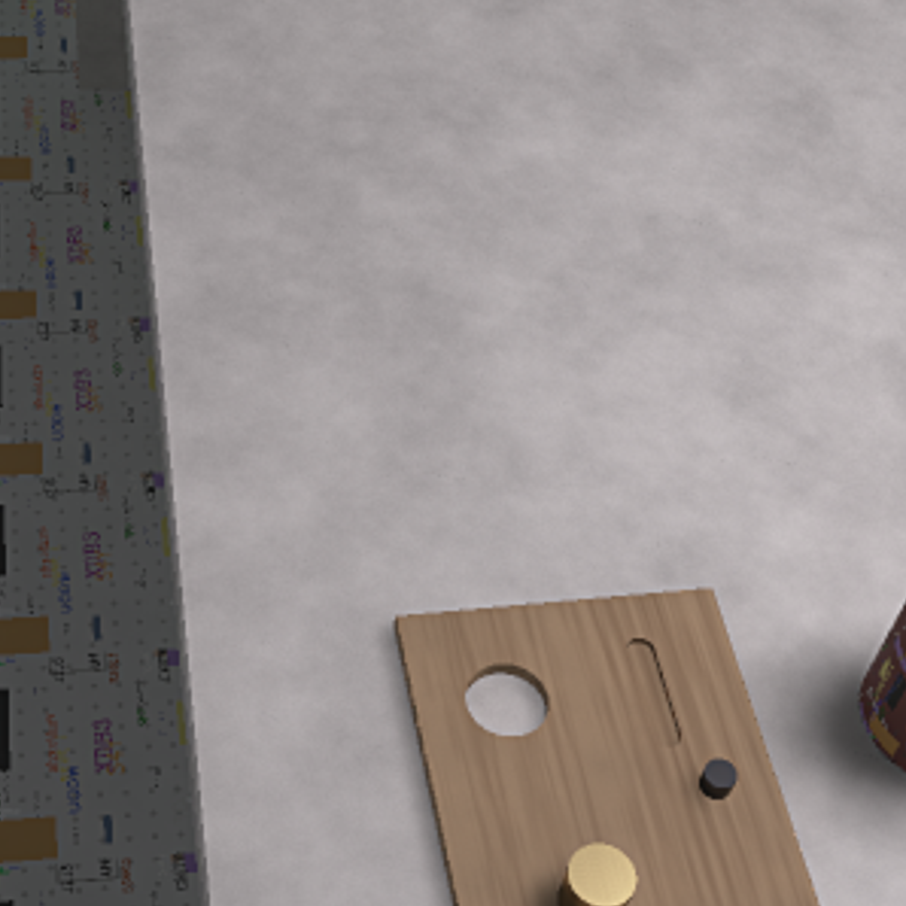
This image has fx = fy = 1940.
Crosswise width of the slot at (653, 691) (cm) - 1.3 cm
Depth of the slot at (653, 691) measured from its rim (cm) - 0.4 cm
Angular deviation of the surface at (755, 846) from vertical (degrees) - 90 degrees
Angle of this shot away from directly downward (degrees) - 40 degrees
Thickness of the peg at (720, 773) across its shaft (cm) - 1.5 cm
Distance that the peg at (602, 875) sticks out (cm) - 2.4 cm
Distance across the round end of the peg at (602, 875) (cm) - 2.8 cm
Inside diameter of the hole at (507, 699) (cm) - 3.7 cm
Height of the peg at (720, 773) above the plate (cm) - 1.0 cm
